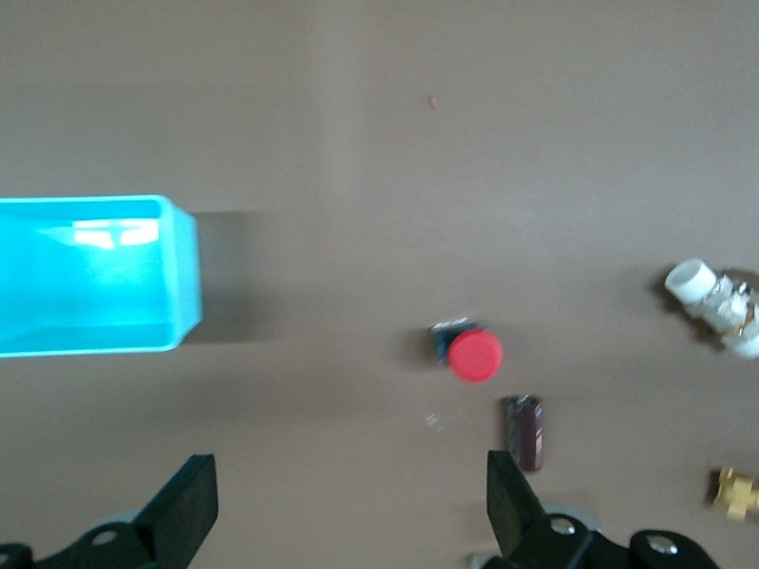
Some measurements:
What distance is the red button @ x=476, y=355 from the robot's fingertips, in metres? Reply in plain English.
Answer:
The Euclidean distance from the gripper fingertips to the red button @ x=476, y=355 is 0.182m.
